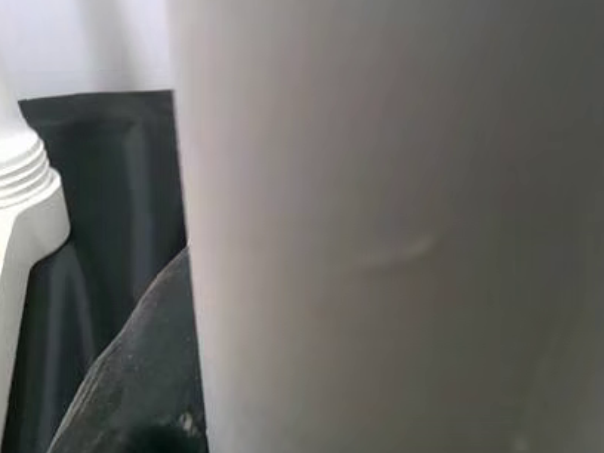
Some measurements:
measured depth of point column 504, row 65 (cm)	4.2
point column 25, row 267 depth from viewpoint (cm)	36.7
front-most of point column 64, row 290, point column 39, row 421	point column 39, row 421
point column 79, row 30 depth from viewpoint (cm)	52.9
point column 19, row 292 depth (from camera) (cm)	34.7
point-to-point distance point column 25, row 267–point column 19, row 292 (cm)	2.4
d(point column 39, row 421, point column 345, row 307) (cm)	28.4
